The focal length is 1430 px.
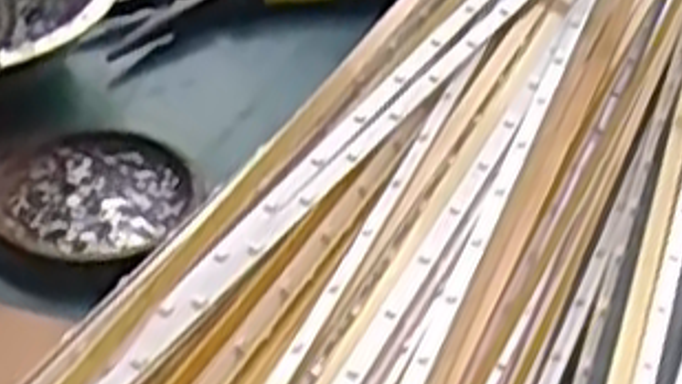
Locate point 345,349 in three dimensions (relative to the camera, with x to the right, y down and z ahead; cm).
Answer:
(0.1, 4.1, 37.6)

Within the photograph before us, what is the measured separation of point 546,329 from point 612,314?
0.79 inches

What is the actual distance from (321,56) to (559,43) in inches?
3.65

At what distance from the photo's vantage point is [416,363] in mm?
376

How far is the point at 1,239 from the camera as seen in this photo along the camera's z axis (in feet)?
1.387

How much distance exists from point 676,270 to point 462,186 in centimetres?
7.0

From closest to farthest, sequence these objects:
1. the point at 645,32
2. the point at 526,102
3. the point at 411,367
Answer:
1. the point at 411,367
2. the point at 526,102
3. the point at 645,32

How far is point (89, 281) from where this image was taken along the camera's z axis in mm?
421

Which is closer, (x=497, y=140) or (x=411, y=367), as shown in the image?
(x=411, y=367)

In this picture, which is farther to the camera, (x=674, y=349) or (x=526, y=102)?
(x=526, y=102)

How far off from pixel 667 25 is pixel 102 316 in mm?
249

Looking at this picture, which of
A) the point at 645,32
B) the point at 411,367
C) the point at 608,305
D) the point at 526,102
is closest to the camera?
the point at 411,367

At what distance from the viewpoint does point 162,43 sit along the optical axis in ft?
1.707

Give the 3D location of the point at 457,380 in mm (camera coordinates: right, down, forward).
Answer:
(31, 50, 383)

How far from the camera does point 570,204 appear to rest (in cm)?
45.4

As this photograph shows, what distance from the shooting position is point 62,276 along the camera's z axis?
1.375 feet

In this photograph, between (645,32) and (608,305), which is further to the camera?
(645,32)

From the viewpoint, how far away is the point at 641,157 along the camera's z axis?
0.468 m

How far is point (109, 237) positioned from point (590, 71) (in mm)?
187

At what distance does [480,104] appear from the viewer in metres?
0.471

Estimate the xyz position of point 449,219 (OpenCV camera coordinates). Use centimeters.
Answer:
(3.2, 0.8, 41.8)

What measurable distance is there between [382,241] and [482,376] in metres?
0.049

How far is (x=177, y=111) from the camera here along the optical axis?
1.617 ft
